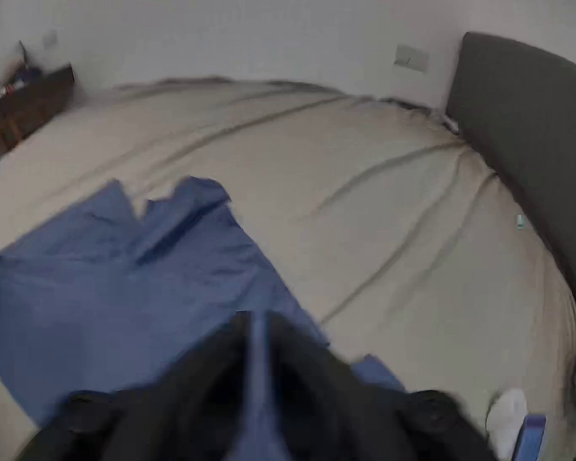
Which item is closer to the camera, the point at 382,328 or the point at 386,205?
the point at 382,328

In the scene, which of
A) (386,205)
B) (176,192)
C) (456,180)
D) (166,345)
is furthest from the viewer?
(456,180)

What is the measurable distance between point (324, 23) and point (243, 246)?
3.480 ft

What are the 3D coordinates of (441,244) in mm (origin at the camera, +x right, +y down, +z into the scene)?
(284, 28, 385)

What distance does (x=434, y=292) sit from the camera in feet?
1.043

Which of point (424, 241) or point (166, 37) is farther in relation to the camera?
point (166, 37)

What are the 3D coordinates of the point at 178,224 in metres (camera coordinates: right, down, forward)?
(-0.159, -0.007, 0.322)

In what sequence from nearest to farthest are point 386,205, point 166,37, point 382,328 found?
point 382,328, point 386,205, point 166,37

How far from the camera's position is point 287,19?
0.778 metres

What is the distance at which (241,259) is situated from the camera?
12.33 inches

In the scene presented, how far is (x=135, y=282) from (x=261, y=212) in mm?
215

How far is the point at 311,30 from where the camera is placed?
0.814m

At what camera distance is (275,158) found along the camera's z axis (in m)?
0.489

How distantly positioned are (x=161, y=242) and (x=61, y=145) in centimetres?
58.2

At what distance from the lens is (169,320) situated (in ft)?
0.790

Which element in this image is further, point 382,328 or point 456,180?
point 456,180

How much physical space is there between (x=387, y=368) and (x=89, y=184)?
59.1 cm

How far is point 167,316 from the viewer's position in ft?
0.797

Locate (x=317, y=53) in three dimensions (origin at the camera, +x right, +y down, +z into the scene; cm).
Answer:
(16.3, -80.0, 89.5)

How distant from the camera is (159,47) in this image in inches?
33.41

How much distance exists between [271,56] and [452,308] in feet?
3.790

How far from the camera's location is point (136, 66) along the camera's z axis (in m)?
0.911

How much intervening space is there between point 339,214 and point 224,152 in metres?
0.279
